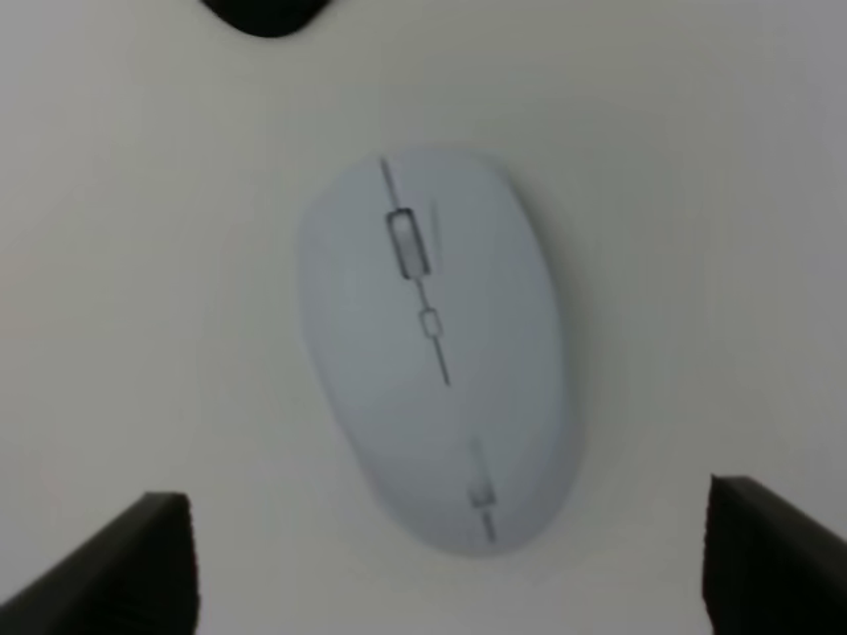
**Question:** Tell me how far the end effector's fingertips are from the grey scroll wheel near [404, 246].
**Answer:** 84 millimeters

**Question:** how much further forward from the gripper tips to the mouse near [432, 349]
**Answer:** 70 millimeters

